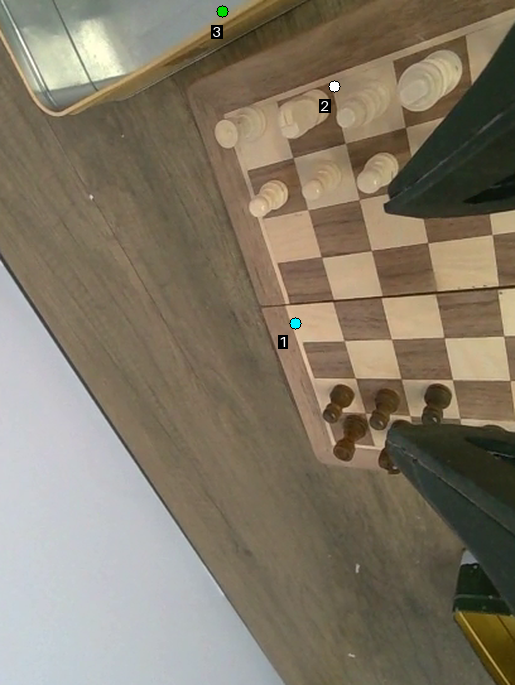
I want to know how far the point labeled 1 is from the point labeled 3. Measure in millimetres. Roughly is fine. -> 188 millimeters
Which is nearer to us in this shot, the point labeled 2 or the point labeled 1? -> The point labeled 2
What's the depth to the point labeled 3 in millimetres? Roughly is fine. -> 266 millimeters
